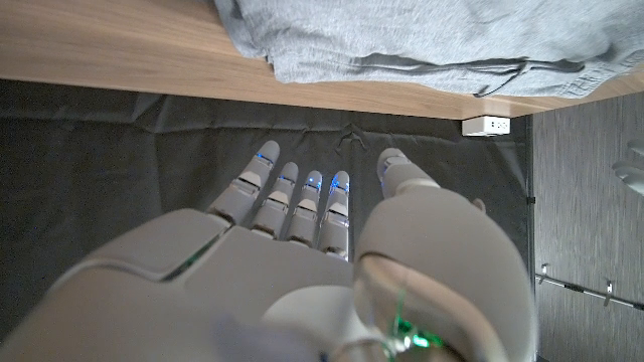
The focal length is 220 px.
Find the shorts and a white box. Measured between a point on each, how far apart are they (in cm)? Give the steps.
Shorts: at (422, 40), depth ≈ 21.6 cm
White box: at (491, 124), depth ≈ 67.7 cm
Gap across the image ≈ 42.8 cm
Depth gap = 67.7 - 21.6 = 46.1 cm
Total distance = √(gap across the image² + depth gap²) = √(42.8² + 46.1²) = 62.9 cm
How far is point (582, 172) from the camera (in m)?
1.43
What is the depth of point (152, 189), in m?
0.37
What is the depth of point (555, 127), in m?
1.53
